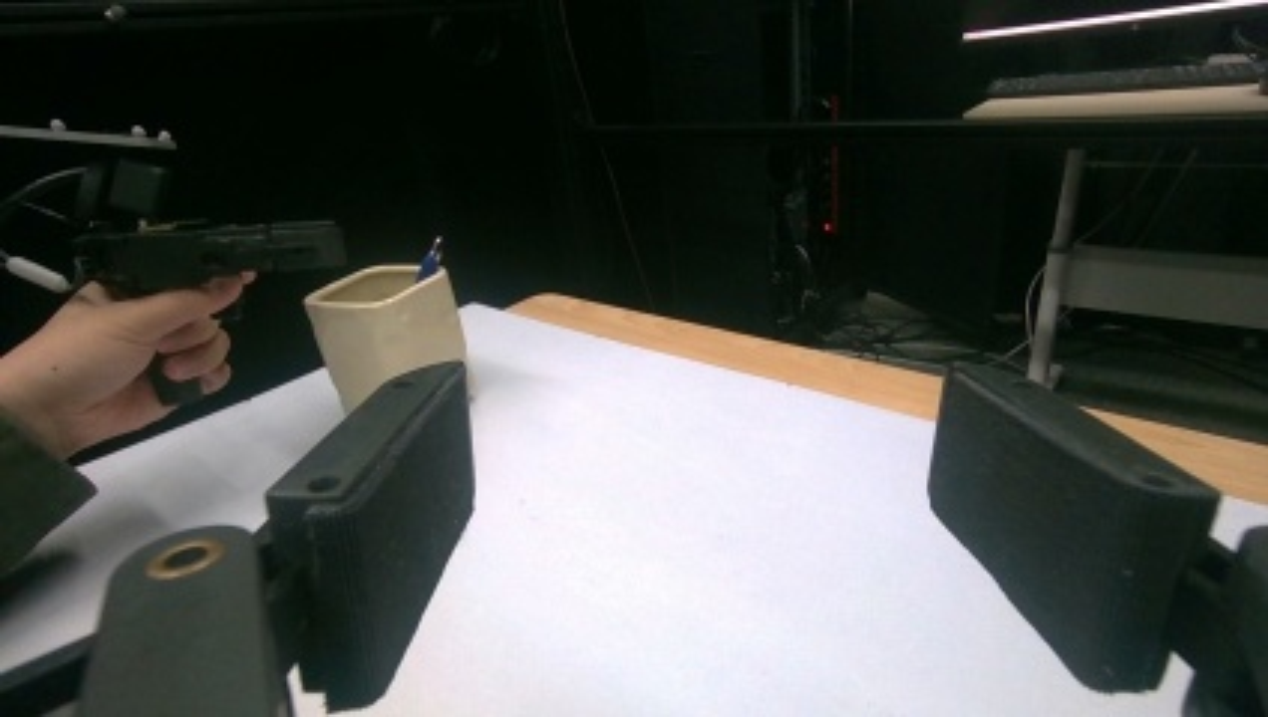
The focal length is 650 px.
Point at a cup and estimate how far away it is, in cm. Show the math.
Position in the image: (381, 315)
Edges: (324, 354), (453, 299)
Size in pixels = sqrt((453 - 324)^2 + (354 - 299)^2) = 140 px
True size: about 9.7 cm
Distance = focal length * true size / size in pixels = 650 * 9.7 / 140 = 45.0 cm
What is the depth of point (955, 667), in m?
0.266
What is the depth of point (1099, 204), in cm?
166.9
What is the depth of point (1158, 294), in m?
1.420
